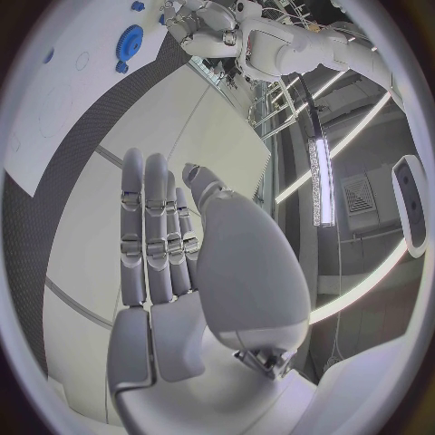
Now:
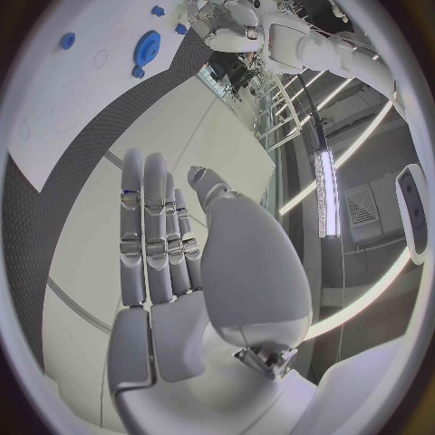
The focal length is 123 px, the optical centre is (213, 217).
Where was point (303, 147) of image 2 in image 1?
[299, 135]
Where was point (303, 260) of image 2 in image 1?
[299, 251]
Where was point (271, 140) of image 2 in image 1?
[267, 128]
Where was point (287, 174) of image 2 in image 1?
[283, 162]
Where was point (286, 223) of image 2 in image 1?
[283, 211]
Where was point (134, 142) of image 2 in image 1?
[126, 135]
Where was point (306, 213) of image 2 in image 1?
[302, 201]
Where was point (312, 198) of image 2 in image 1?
[308, 187]
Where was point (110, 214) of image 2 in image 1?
[105, 209]
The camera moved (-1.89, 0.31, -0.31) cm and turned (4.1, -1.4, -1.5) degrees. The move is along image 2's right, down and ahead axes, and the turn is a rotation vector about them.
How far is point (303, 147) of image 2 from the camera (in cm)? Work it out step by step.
Match in image 1: (299, 135)
Lens distortion: too large to triangulate
Estimated depth ~ 236.1 cm
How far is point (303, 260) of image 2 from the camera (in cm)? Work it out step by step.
Match in image 1: (299, 251)
Lens distortion: too large to triangulate
Estimated depth ~ 189.5 cm
